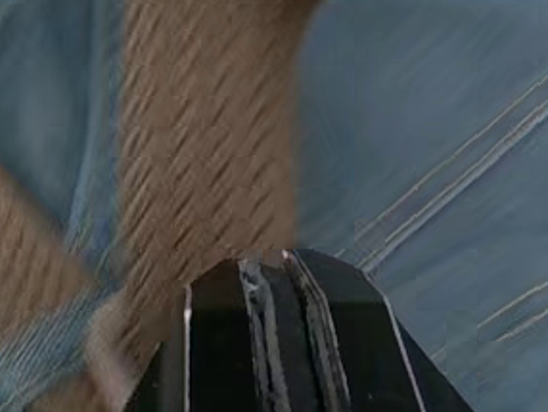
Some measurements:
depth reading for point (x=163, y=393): 6.6 cm
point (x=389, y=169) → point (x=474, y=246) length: 2.7 cm
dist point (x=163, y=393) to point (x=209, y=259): 3.3 cm
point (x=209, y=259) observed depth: 9.8 cm
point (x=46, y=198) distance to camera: 17.8 cm
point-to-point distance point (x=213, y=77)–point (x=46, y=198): 8.7 cm
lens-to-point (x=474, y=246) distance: 18.0 cm
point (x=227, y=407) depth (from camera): 6.3 cm
